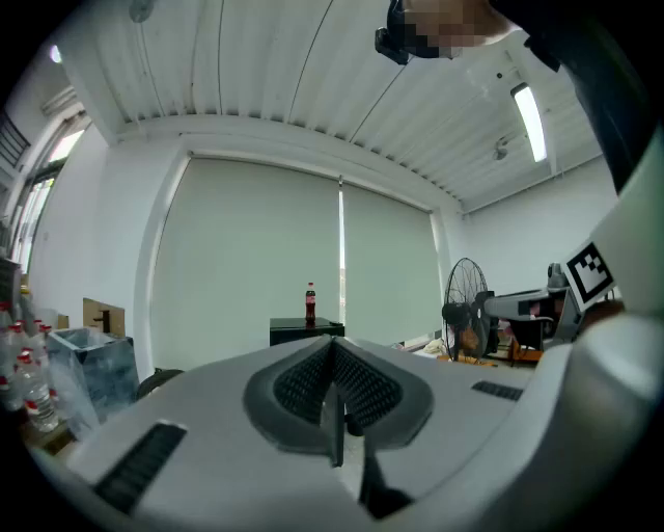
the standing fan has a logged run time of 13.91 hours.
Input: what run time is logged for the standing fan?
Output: 13.91 hours
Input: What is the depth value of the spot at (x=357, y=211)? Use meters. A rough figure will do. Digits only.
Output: 1.7
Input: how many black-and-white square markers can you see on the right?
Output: there's one black-and-white square marker.
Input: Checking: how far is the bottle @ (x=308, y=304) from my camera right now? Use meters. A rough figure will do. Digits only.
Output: 0.9
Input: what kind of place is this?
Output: it's an indoor room with white walls and big pale roller blinds.
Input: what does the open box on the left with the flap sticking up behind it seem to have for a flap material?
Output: brown cardboard
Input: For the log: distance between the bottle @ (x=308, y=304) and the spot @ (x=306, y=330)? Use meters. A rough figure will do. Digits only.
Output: 0.2
